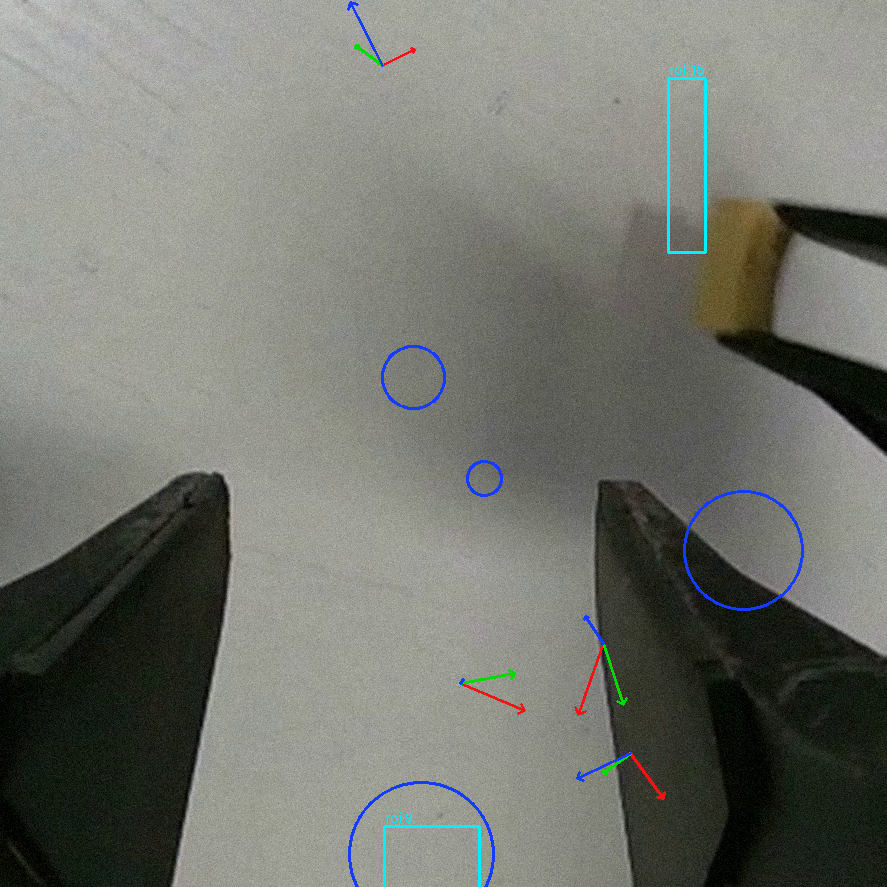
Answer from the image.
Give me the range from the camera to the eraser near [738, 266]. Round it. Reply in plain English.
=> 28 centimetres or so.
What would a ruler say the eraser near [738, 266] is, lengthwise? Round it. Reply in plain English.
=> Looks like 3 centimetres.
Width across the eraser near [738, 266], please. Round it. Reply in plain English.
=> I'd say 2 centimetres.
